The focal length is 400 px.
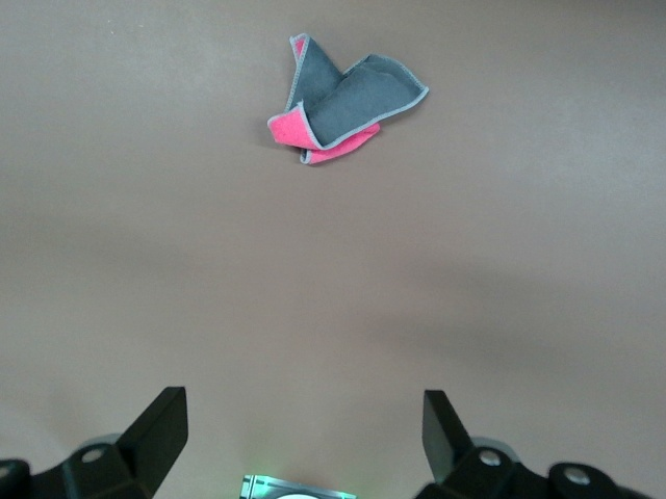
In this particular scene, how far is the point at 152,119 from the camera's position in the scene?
0.53m

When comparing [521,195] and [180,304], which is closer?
[521,195]

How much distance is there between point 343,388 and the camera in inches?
24.24

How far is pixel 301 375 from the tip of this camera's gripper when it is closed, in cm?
46.9

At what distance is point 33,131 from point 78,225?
0.440ft

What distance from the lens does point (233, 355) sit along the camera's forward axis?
608 millimetres

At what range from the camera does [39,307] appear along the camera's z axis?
0.60 meters

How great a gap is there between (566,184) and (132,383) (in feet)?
2.29

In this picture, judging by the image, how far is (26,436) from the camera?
65.4 centimetres

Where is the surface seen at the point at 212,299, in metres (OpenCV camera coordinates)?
(-0.179, 0.071, 0.587)

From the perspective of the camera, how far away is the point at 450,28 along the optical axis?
19.46 inches

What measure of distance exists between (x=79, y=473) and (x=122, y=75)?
21.59 inches

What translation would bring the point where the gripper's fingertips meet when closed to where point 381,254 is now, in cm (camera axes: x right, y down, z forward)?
(7.5, -5.5, 39.9)

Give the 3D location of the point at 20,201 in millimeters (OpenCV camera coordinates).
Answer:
(-443, -70, 560)

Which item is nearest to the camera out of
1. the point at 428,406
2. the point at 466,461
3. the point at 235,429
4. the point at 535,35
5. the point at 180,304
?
the point at 466,461

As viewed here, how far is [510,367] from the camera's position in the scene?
600mm

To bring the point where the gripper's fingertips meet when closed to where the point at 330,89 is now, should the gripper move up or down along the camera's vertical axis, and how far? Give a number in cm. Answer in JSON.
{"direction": "up", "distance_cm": 25.8}

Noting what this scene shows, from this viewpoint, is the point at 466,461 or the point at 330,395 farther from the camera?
the point at 330,395

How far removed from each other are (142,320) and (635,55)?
0.75 metres

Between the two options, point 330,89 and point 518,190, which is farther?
point 518,190

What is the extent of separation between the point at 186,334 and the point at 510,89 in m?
0.56

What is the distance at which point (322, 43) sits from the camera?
0.50 meters

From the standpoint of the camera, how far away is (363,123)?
492 mm

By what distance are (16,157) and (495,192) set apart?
654 millimetres

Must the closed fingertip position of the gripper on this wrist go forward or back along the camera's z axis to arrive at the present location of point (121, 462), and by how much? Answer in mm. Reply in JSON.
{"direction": "back", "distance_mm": 57}

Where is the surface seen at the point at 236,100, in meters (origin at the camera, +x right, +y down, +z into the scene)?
(-0.129, -0.196, 0.521)

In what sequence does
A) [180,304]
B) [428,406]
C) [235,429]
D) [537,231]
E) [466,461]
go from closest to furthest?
[466,461] < [428,406] < [537,231] < [180,304] < [235,429]
